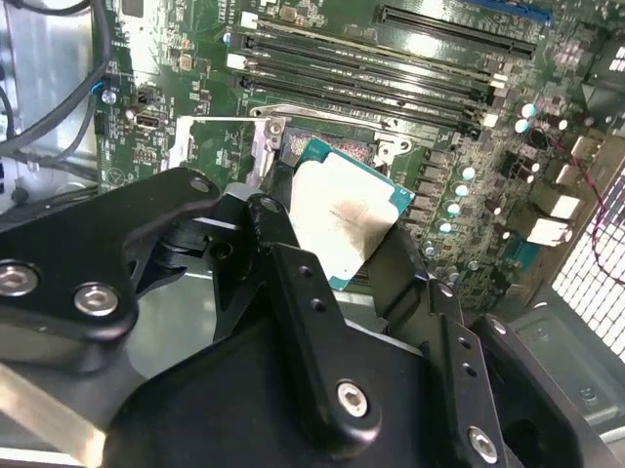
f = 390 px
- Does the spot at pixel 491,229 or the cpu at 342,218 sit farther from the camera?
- The spot at pixel 491,229.
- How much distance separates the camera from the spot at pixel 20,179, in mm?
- Around 270 millimetres.
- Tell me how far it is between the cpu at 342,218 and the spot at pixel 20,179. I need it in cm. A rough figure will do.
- Around 25 centimetres.
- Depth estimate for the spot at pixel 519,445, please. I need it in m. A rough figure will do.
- Around 0.09 metres.
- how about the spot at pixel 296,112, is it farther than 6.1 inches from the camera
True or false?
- True.
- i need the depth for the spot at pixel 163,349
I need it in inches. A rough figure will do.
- Around 9 inches.
